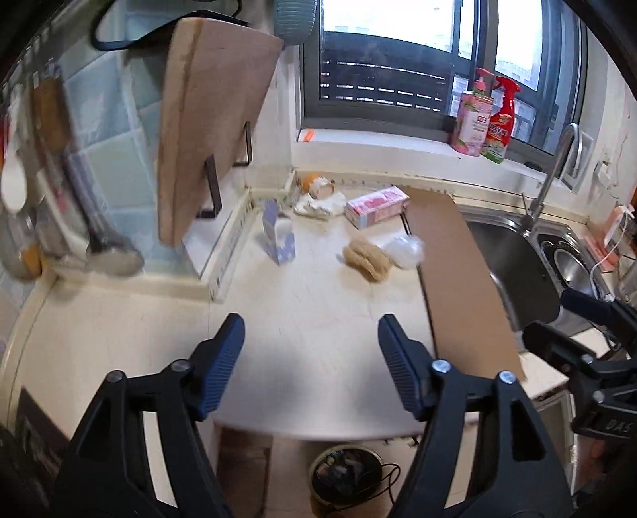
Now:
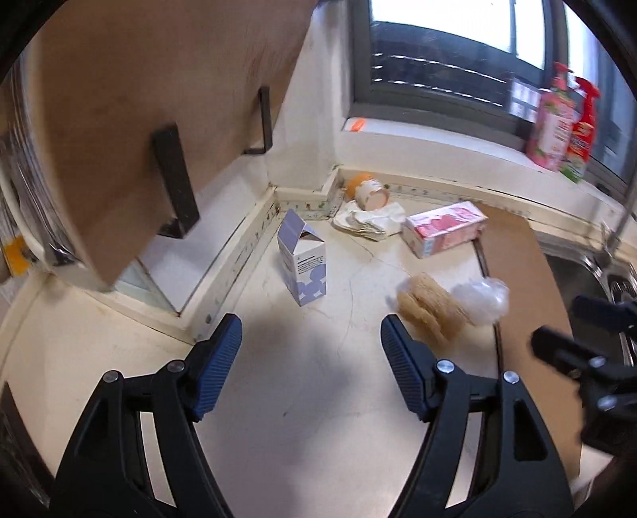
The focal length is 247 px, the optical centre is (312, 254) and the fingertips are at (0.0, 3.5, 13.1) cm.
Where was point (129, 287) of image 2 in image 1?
[159, 263]
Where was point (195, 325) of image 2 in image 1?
[211, 283]
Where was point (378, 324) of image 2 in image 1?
[332, 272]
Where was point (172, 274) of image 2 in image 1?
[195, 248]
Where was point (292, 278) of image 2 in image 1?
[273, 245]
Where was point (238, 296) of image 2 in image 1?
[234, 265]
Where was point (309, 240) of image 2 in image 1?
[283, 219]
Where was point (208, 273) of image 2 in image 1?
[214, 250]
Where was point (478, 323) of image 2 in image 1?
[403, 267]
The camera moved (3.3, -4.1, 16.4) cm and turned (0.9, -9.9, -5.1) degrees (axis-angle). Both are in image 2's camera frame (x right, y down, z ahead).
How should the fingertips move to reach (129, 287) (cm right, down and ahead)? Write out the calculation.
Same point in image 1: (159, 263)
Lens distortion: too large to triangulate
Depth: about 25.6 cm
Right of the camera: about -23.9 cm
Down from the camera: about 4.4 cm
From the fingertips = (right, down, depth) - fingertips = (-23.9, 4.4, 25.6) - (0.0, 3.5, 13.1) = (-23.9, 0.9, 12.5) cm
Between the fingers? no
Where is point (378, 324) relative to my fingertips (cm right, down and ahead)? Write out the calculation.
Same point in image 1: (332, 272)
Lens distortion: too large to triangulate
Depth: about 29.0 cm
Right of the camera: about 8.1 cm
Down from the camera: about 8.8 cm
From the fingertips = (right, down, depth) - fingertips = (8.1, 8.8, 29.0) - (0.0, 3.5, 13.1) = (8.1, 5.3, 15.9) cm
Between the fingers? no
